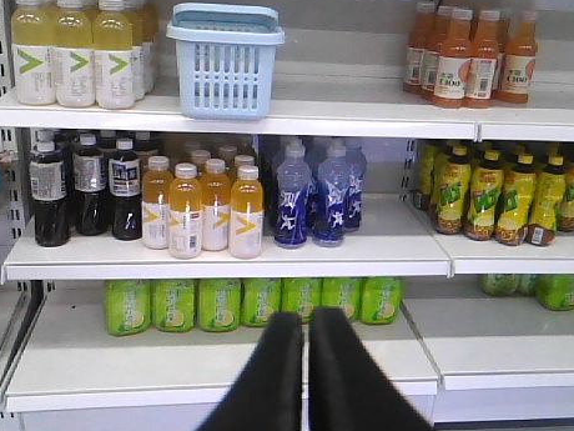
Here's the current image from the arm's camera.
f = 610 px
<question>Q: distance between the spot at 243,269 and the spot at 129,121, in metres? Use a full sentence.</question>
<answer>The estimated distance from the spot at 129,121 to the spot at 243,269 is 0.365 m.</answer>
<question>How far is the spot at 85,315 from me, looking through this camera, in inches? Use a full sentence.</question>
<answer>The z-distance from the camera to the spot at 85,315 is 57.9 in.</answer>
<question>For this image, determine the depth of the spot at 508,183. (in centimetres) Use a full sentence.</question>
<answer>From where the picture was taken, the spot at 508,183 is about 133.9 cm away.</answer>
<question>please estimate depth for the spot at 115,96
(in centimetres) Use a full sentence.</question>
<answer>Relative to the camera, the spot at 115,96 sits at a depth of 107.5 cm.</answer>
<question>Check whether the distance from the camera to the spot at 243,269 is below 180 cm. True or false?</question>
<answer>True.</answer>
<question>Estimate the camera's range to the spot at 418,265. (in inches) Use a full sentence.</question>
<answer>The depth of the spot at 418,265 is 51.0 in.</answer>
